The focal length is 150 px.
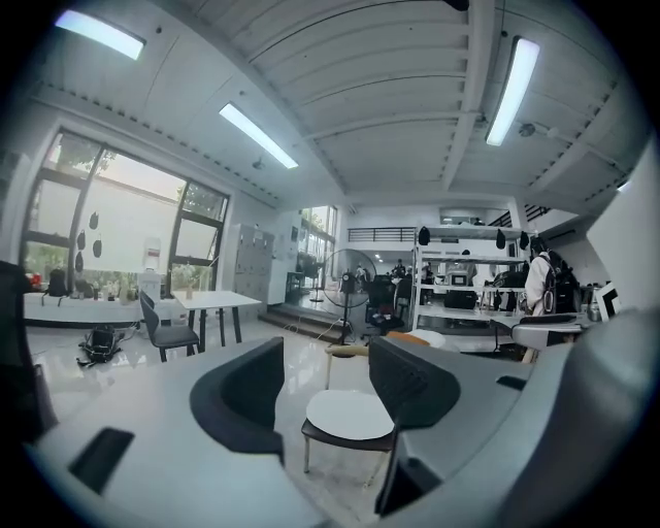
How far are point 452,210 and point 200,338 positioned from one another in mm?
10961

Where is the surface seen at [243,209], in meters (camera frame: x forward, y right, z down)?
(3.592, -2.205, -1.241)

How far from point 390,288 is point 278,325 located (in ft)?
8.20

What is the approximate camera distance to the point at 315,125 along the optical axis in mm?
1891

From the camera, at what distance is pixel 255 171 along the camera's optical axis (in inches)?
119.34

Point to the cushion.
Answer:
(350, 416)

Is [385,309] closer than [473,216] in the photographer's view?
Yes

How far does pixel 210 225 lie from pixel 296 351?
3.32 meters

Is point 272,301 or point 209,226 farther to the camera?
point 272,301

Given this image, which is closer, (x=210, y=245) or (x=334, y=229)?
(x=210, y=245)

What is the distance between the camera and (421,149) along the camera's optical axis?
2.09 metres

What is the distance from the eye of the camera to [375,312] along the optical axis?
2696 mm

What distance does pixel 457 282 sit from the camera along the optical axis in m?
2.25

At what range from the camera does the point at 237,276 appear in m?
3.02

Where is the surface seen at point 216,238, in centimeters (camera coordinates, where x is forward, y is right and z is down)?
(328.4, -277.0, -48.3)

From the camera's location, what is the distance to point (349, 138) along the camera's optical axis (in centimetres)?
212.6

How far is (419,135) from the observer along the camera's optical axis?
1.82 metres

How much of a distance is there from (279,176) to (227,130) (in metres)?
1.56
